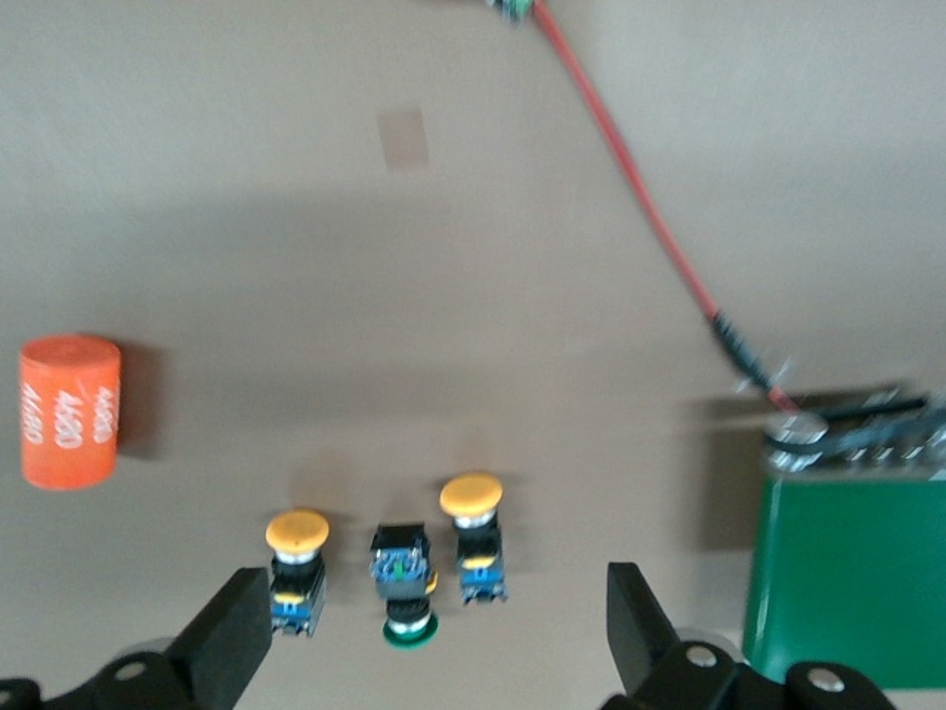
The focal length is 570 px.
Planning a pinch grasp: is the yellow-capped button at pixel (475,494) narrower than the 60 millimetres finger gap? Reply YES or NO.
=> YES.
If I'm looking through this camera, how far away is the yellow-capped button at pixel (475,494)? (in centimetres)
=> 35.4 centimetres.
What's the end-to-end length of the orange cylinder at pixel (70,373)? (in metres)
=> 0.090 metres.
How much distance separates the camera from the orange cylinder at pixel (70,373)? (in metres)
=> 0.310 metres.
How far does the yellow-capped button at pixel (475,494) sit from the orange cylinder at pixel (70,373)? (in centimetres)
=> 23.7 centimetres.
